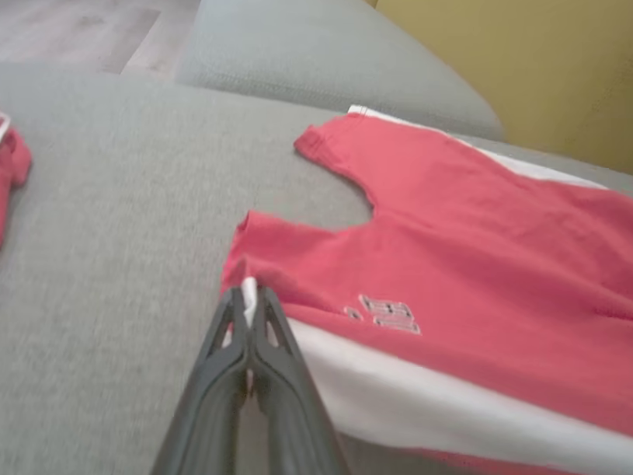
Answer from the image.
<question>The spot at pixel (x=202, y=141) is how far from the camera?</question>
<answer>283 mm</answer>
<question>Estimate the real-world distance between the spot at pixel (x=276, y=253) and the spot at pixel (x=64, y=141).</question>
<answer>172 mm</answer>
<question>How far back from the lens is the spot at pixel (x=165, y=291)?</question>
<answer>171 mm</answer>
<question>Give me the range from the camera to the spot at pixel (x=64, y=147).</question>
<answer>233 mm</answer>
